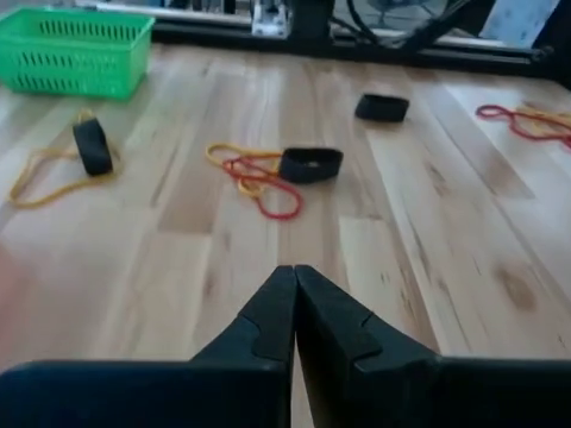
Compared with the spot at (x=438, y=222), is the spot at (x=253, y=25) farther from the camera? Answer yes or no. yes
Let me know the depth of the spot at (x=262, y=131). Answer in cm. 37.2 centimeters
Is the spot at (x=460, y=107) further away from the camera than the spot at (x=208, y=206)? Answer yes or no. yes
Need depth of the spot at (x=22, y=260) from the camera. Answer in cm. 21.9 centimeters
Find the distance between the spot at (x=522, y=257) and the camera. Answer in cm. 27.6 centimeters
